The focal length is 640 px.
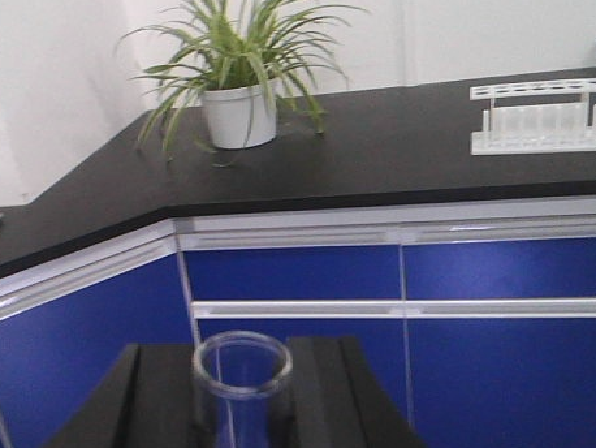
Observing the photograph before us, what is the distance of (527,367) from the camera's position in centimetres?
116.3

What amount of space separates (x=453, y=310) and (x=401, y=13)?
819 millimetres

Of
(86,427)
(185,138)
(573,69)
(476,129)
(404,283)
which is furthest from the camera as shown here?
(573,69)

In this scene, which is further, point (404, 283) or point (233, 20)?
point (233, 20)

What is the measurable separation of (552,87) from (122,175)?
0.795 m

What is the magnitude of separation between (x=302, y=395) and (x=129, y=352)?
32 mm

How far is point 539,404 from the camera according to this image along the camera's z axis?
1193 millimetres

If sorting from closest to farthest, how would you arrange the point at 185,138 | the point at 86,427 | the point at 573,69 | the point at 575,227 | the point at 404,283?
the point at 86,427, the point at 575,227, the point at 404,283, the point at 185,138, the point at 573,69

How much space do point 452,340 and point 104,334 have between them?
2.003 ft

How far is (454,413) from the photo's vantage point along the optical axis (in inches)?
48.32

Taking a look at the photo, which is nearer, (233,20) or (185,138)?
(185,138)

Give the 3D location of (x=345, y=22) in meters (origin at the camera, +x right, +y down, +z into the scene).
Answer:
(0.118, -0.504, 1.637)

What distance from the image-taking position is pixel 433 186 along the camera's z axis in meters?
1.031

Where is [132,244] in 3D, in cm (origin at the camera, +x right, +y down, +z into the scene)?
(-28.4, 3.5, 108.2)

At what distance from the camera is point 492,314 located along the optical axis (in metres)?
1.127

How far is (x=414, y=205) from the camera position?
1.040 metres

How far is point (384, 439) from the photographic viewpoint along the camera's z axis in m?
0.088

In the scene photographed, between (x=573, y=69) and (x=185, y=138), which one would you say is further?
(x=573, y=69)

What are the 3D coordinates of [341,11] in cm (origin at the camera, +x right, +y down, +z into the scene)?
(10.7, -53.0, 162.7)

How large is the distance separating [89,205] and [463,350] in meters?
0.715

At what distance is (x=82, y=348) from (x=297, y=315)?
1.269 feet

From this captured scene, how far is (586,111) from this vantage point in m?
1.108

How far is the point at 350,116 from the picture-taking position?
4.842ft
